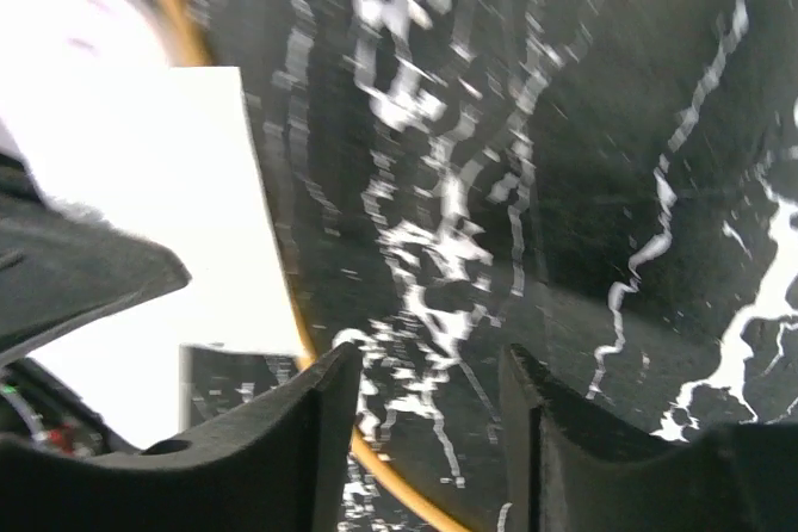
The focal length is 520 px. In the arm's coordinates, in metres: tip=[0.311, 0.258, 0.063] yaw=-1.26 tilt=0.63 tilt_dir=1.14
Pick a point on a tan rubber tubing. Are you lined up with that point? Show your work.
Tan rubber tubing: at (424, 503)
Going straight down, the gripper lands at: (492, 289)
Error right in the image: about -0.034 m
Error up in the image: about -0.128 m
Image right, in the arm's axes = (cos(yaw), sin(yaw)) = (cos(-1.26), sin(-1.26)) = (0.306, -0.952)
Image up, in the arm's axes = (-sin(yaw), cos(yaw)) = (0.952, 0.306)
Move = error right * image right + error up * image up = -0.034 * (0.306, -0.952) + (-0.128) * (0.952, 0.306) = (-0.132, -0.007) m
Target = tip + move = (0.311, 0.258) + (-0.132, -0.007) = (0.179, 0.251) m
Distance to move = sqrt((-0.132)^2 + (-0.007)^2) = 0.132 m
Lined up (within 0.02 m)? 0.132 >= 0.02, so no
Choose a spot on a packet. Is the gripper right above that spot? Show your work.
Packet: at (180, 215)
Going straight down, the gripper lands at: (492, 289)
Error right in the image: about -0.160 m
Error up in the image: about 0.006 m
Image right, in the arm's axes = (cos(yaw), sin(yaw)) = (cos(-1.26), sin(-1.26)) = (0.306, -0.952)
Image up, in the arm's axes = (-sin(yaw), cos(yaw)) = (0.952, 0.306)
Move = error right * image right + error up * image up = -0.160 * (0.306, -0.952) + 0.006 * (0.952, 0.306) = (-0.043, 0.154) m
Target = tip + move = (0.311, 0.258) + (-0.043, 0.154) = (0.268, 0.412) m
Distance to move = sqrt((-0.043)^2 + 0.154^2) = 0.160 m
Lined up (within 0.02 m)? 0.160 >= 0.02, so no
